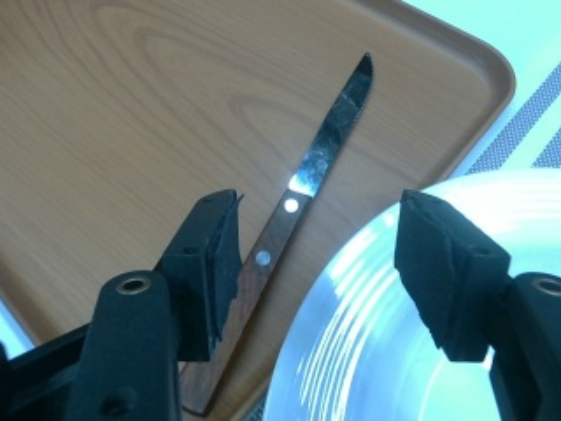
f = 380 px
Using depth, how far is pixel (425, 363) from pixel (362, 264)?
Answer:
4.6 cm
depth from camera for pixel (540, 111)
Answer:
20.8 cm
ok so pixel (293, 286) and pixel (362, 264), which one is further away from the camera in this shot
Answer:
pixel (293, 286)
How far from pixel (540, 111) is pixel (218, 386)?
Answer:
21.8 cm
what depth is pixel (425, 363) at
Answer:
13.9 cm
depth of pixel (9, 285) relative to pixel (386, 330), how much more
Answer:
3.6 cm
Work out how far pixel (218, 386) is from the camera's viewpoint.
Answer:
14.5 cm
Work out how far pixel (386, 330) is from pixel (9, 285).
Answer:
15.7 cm
